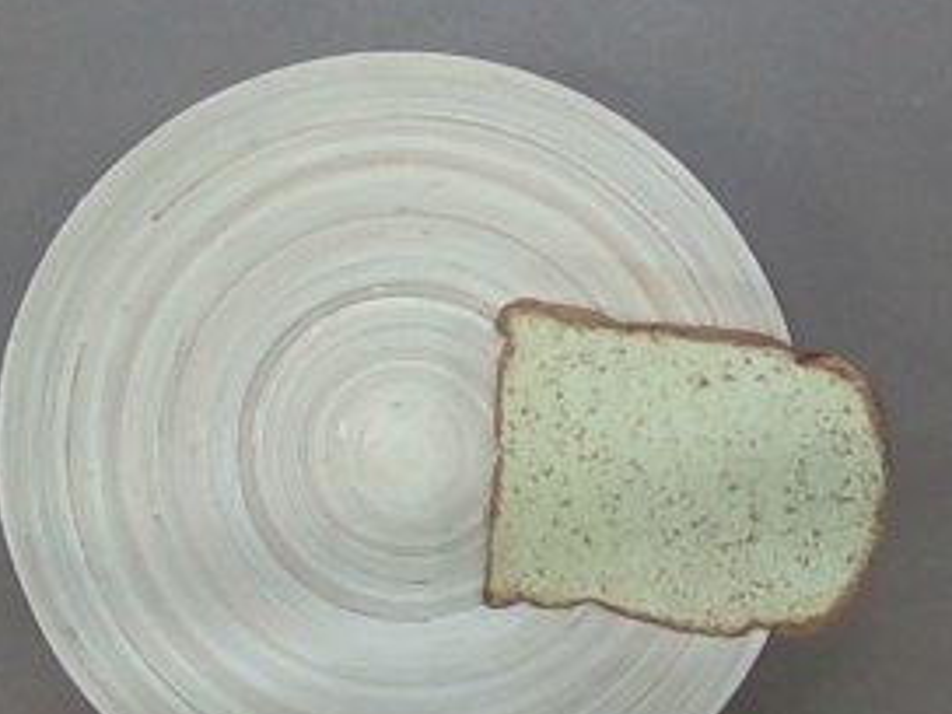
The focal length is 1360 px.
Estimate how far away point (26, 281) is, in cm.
52.7
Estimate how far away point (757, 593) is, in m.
0.484
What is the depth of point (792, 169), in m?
0.516
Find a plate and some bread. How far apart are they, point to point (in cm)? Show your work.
Plate: pixel (250, 358), depth ~ 51.8 cm
Bread: pixel (684, 470), depth ~ 48.5 cm
Gap across the image ~ 16.6 cm
Depth gap = 51.8 - 48.5 = 3.3 cm
Straight-line distance = sqrt(gap across the image**2 + depth gap**2) = sqrt(16.6**2 + 3.3**2) = 16.9 cm
